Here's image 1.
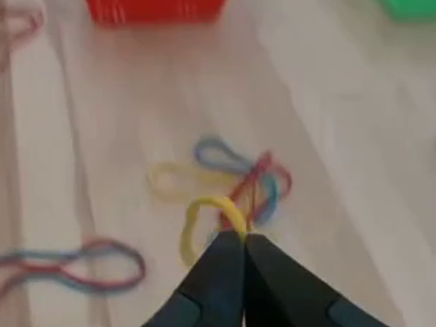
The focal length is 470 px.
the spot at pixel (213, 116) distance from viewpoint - 400 mm
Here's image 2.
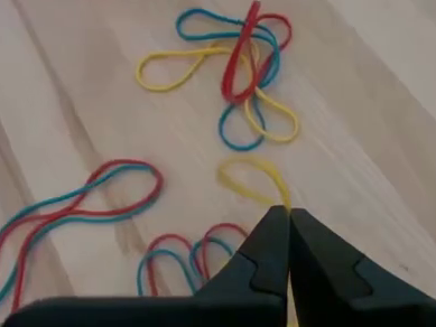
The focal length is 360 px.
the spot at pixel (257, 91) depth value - 228 mm
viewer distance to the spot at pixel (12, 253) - 230 mm
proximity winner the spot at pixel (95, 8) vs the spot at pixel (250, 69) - the spot at pixel (250, 69)
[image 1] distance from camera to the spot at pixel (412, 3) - 503 mm
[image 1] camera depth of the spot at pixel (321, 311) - 69 mm
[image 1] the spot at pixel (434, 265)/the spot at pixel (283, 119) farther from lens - the spot at pixel (283, 119)
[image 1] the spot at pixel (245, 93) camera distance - 421 mm
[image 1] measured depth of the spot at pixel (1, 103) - 378 mm
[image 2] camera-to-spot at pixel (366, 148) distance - 210 mm
